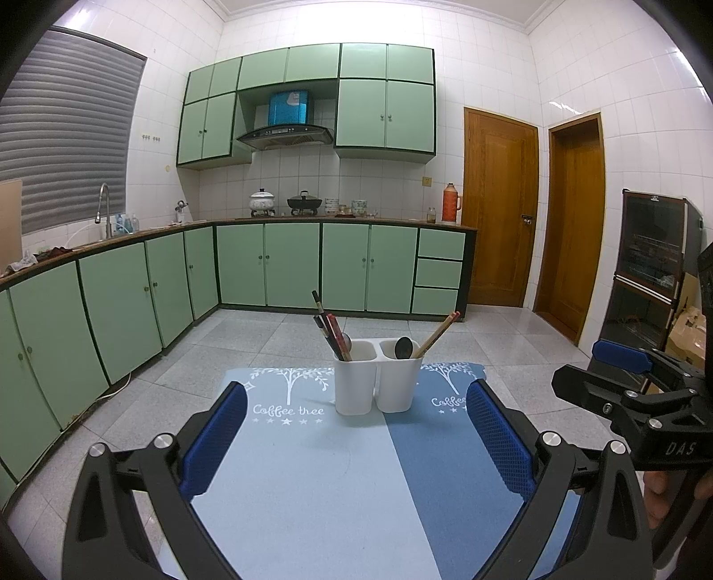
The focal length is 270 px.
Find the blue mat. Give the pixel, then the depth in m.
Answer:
[311, 482], 0.318 m

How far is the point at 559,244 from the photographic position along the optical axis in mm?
2239

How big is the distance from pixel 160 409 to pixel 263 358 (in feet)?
2.31

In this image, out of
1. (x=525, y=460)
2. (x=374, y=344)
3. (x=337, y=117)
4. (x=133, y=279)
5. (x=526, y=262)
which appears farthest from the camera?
(x=526, y=262)

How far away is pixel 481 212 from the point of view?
236.3cm

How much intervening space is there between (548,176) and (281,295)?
2865 mm

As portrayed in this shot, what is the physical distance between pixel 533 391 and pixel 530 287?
66.58 inches

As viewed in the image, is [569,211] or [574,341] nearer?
[574,341]

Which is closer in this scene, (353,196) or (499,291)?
(353,196)

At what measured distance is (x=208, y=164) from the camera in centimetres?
211.7

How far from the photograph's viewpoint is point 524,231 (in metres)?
2.39

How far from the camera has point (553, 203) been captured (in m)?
2.11

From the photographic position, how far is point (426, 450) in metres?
0.38

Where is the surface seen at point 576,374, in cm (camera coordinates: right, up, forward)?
(11.1, -3.6, 10.1)

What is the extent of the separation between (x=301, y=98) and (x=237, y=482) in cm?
255.7

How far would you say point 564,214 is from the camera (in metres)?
2.11

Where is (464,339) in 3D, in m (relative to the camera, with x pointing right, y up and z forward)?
(0.796, -0.263, 1.894)

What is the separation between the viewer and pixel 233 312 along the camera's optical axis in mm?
2185
